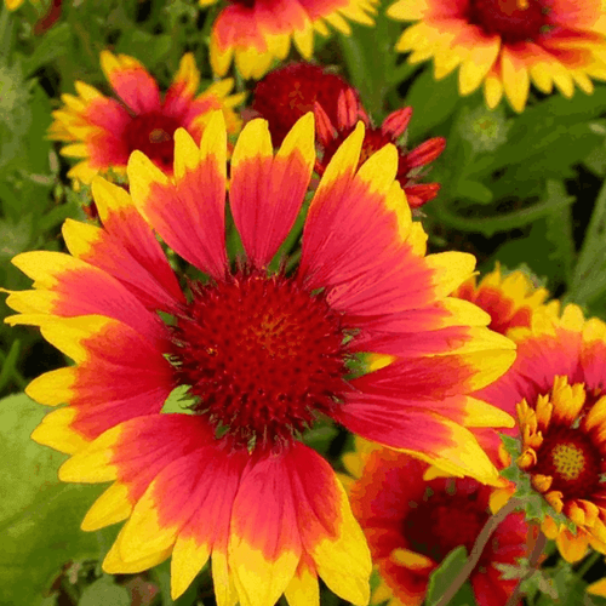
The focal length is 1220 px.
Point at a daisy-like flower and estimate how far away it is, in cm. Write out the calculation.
Pixel: (255, 359)
Edges: (175, 595), (360, 126)
Apparent size = √((360 - 175)² + (595 - 126)²) = 504 px
True size ≈ 7.4 cm
Depth = focal length · true size / apparent size = 1220 · 7.4 / 504 = 17.9 cm
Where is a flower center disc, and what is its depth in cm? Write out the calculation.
Pixel: (259, 356)
Edges: (189, 306), (332, 407)
Apparent size = √((332 - 189)² + (407 - 306)²) = 175 px
True size ≈ 2.6 cm
Depth = focal length · true size / apparent size = 1220 · 2.6 / 175 = 18.1 cm
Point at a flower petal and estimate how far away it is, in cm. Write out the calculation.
Pixel: (188, 196)
Edges: (182, 130), (194, 264)
Apparent size = √((194 - 182)² + (264 - 130)²) = 135 px
True size ≈ 2.0 cm
Depth = focal length · true size / apparent size = 1220 · 2.0 / 135 = 18.1 cm
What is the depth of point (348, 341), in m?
0.188
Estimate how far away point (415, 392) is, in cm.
17.7
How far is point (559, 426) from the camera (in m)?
0.196
